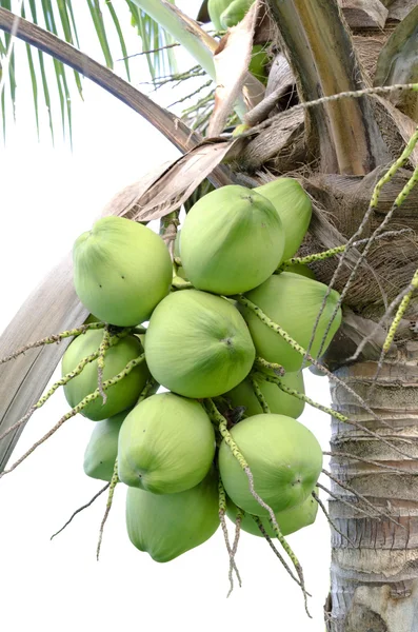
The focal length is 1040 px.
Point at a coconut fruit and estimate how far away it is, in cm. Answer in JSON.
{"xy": [231, 240], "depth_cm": 190.0}
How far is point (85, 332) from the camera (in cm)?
203.4
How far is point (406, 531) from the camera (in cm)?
218.1
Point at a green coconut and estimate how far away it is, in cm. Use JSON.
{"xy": [121, 271], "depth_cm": 190.9}
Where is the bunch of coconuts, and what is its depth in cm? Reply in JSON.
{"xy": [201, 368], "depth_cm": 184.3}
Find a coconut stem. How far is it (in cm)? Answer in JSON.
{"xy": [252, 489], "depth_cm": 177.5}
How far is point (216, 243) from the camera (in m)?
1.906
